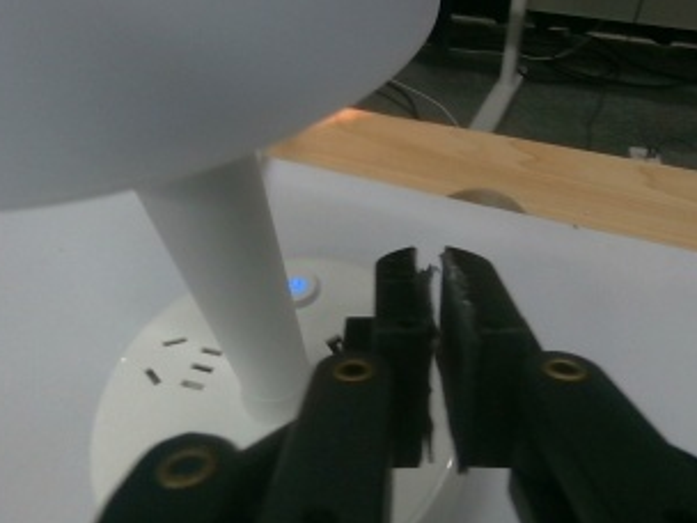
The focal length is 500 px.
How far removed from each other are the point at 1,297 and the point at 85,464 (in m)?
0.105

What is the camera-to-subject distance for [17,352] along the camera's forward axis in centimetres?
21.4

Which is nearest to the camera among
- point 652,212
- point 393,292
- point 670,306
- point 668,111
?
point 393,292

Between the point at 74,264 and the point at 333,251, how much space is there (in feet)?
0.411

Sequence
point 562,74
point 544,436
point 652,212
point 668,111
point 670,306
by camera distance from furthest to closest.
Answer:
1. point 562,74
2. point 668,111
3. point 652,212
4. point 670,306
5. point 544,436

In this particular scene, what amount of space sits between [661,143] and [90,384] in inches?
65.47

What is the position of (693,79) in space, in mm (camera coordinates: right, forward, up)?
(1210, 1666, 640)

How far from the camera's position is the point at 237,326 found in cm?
12.0

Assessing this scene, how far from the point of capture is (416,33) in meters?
0.065

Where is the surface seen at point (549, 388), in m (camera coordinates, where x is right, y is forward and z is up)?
(0.026, 0.064, -0.017)

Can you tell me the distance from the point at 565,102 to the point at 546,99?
0.060 metres

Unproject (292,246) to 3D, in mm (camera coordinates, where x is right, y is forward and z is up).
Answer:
(-27, 246, 7)

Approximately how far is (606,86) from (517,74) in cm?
31.1

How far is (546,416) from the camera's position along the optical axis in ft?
0.196

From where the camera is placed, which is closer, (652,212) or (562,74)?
(652,212)

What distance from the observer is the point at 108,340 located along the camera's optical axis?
0.214 metres

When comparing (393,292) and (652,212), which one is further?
(652,212)

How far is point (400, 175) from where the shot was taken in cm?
31.6

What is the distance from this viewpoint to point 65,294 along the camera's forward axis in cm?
23.5

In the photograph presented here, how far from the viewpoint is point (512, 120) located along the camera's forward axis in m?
1.567

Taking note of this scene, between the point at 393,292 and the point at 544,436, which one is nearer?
the point at 544,436

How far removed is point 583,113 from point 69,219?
164.7cm

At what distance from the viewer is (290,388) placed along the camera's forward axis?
144mm
